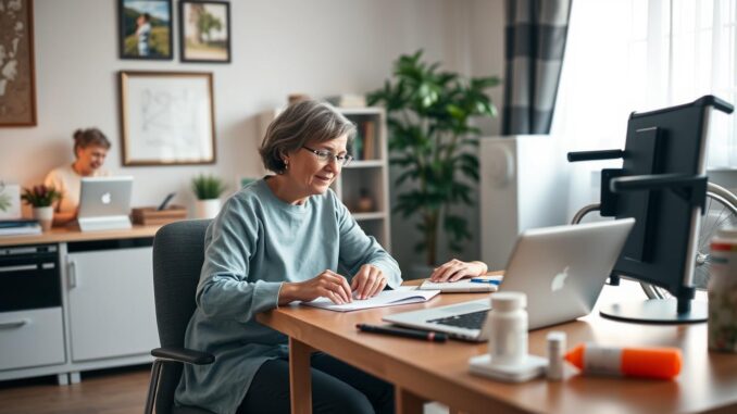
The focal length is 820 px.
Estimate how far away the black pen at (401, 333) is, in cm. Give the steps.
Opposite edges: (355, 326), (448, 339)
Actual size across the view ≈ 17.0 cm
Size in the image = √((448 - 355)² + (339 - 326)²) = 94 px
Depth = focal length · actual size / size in the image = 820 · 17.0 / 94 = 148.3 cm
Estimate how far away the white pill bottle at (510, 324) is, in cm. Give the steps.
Opposite edges: (508, 291), (508, 365)
Actual size across the view ≈ 11.0 cm
Size in the image = 365 - 291 = 74 px
Depth = focal length · actual size / size in the image = 820 · 11.0 / 74 = 121.9 cm
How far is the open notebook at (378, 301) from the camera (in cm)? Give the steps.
Opposite edges: (310, 306), (439, 290)
Actual size across the view ≈ 29.4 cm
Size in the image = √((439 - 310)² + (306 - 290)²) = 130 px
Depth = focal length · actual size / size in the image = 820 · 29.4 / 130 = 185.4 cm
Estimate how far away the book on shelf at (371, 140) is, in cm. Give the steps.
Opposite edges: (370, 120), (369, 160)
Actual size across the view ≈ 23.6 cm
Size in the image = √((370 - 369)² + (160 - 120)²) = 40 px
Depth = focal length · actual size / size in the image = 820 · 23.6 / 40 = 483.8 cm
